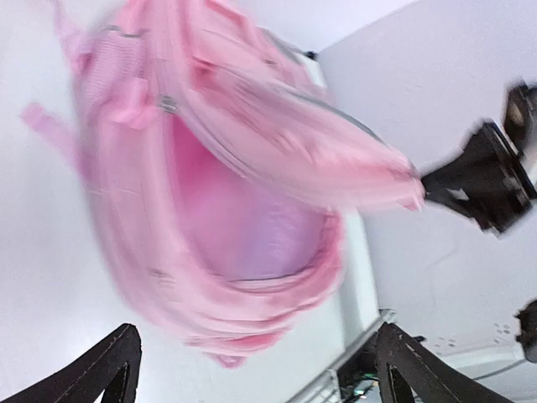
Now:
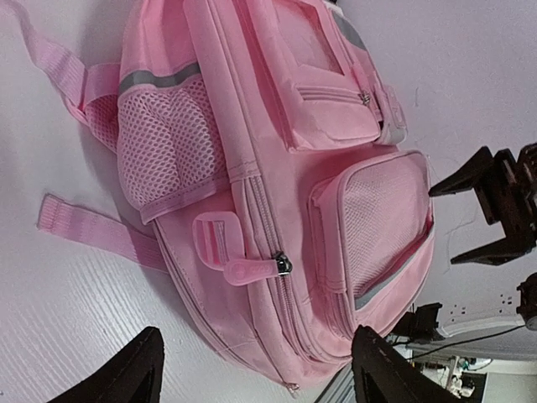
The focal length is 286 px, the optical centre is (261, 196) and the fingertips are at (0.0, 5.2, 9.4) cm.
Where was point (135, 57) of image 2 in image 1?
[113, 21]
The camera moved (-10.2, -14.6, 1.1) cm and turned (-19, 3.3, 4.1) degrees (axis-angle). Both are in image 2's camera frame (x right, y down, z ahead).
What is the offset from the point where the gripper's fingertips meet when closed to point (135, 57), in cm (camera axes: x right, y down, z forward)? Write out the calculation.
In image 1: (113, 21)
Lens distortion: too large to triangulate
Depth by eye ≈ 14.6 cm
Right of the camera ≈ -7.5 cm
Down from the camera ≈ -8.3 cm
From the fingertips = (right, down, depth) − fingertips = (-7.5, -8.3, 14.6) − (0.0, 5.2, 9.4) = (-7.5, -13.5, 5.2) cm
Between the fingers? no
